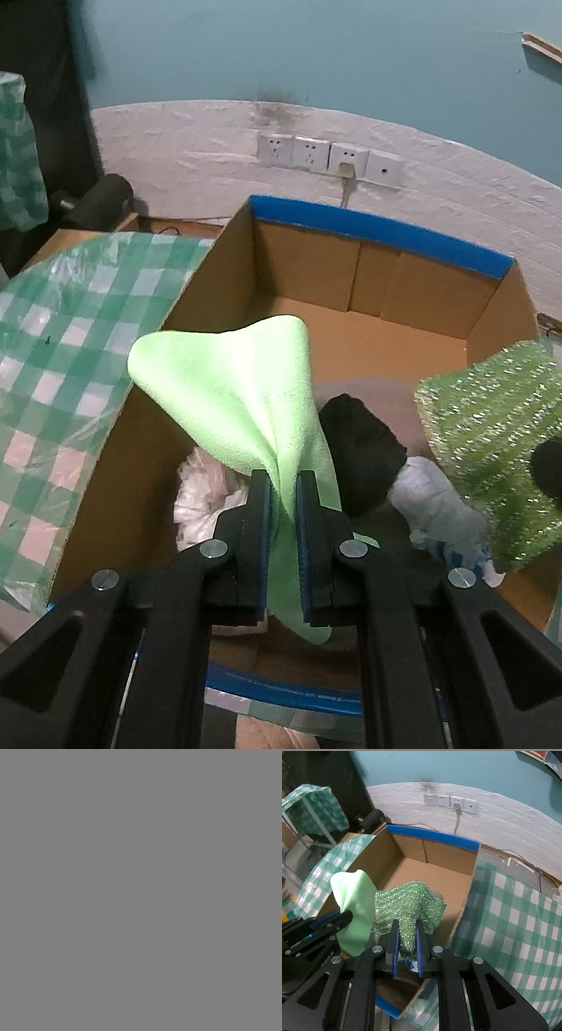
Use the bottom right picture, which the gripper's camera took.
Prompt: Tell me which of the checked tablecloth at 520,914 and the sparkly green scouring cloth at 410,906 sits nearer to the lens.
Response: The sparkly green scouring cloth.

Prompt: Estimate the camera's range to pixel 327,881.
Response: 15.5 inches.

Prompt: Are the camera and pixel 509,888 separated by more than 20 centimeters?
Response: Yes.

